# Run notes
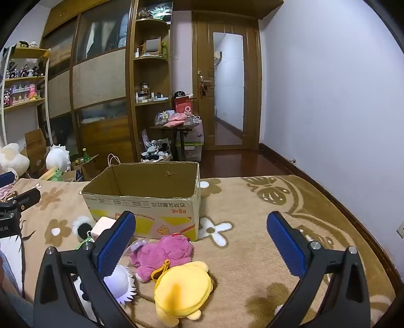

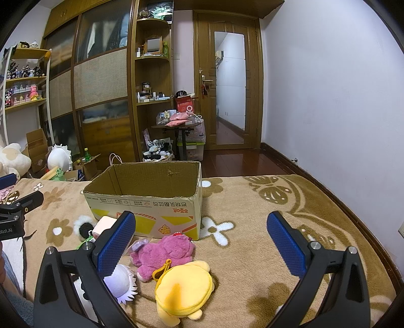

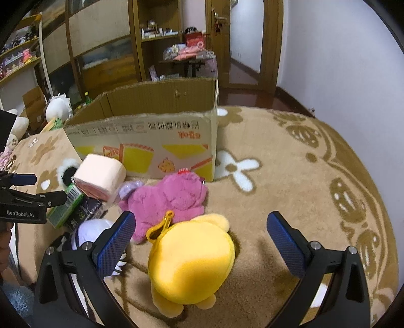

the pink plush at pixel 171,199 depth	17.1 centimeters.
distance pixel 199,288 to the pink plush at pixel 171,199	10.0 centimeters.
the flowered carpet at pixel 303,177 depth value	21.1 centimeters.
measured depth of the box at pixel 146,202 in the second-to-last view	24.8 centimeters.
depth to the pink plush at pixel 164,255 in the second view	22.2 centimeters.
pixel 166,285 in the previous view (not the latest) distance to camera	16.5 centimeters.
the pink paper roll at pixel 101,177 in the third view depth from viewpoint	18.3 centimeters.
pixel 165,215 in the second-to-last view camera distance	26.0 centimeters.
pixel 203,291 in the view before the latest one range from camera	15.5 centimeters.
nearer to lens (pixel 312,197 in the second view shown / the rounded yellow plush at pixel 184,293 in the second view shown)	The rounded yellow plush at pixel 184,293 in the second view shown.
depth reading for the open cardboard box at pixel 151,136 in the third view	17.5 centimeters.
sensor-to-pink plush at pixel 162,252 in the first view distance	22.4 centimeters.
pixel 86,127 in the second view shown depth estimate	128.8 centimeters.
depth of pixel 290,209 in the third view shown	18.1 centimeters.
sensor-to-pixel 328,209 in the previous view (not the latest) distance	32.5 centimeters.
